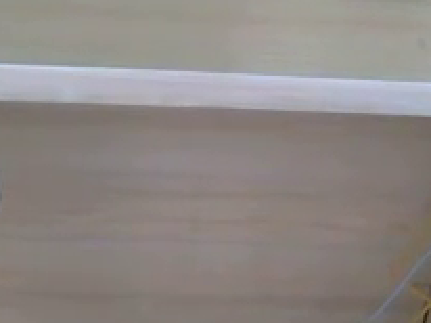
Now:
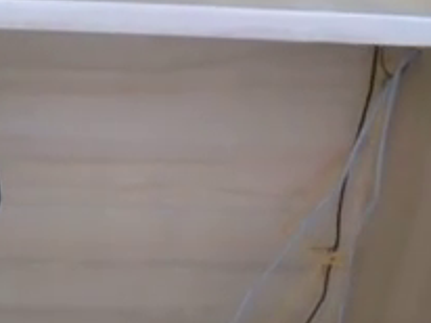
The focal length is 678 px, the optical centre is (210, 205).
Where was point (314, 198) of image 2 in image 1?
[425, 235]
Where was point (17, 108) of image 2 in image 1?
[122, 143]
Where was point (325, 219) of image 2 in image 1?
out of view
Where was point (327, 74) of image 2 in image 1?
out of view
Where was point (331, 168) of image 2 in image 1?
out of view
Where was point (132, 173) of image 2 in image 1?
[237, 209]
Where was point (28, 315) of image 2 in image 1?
out of view
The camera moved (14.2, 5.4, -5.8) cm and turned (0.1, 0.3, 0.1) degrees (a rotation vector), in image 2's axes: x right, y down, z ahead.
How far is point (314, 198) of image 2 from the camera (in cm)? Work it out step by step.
Match in image 1: (425, 235)
Lens distortion: small
Corrected for the turn = (425, 235) rotated by (-0.1, -0.3, -0.1) degrees = (421, 236)
Disparity in x = 421 - 314 = 107 px
Pixels from centre = 421 - 210 = 211 px
Depth = (focal length · move right - pixels from centre · move ahead) / disparity = (678 · 14.2 - 211 · (-5.8)) / 107 = (9627.6 - (-1223.8)) / 107 = 10851.4 / 107 = 101.4 cm
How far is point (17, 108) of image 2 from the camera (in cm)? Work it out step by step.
Match in image 1: (122, 143)
Lens distortion: small
Corrected for the turn = (122, 143) rotated by (-0.1, -0.3, -0.1) degrees = (118, 144)
Disparity in x = 118 - 17 = 101 px
Pixels from centre = 118 - 210 = -92 px
Depth = (focal length · move right - pixels from centre · move ahead) / disparity = (678 · 14.2 - (-92) · (-5.8)) / 101 = (9627.6 - 533.6) / 101 = 9094 / 101 = 90.0 cm
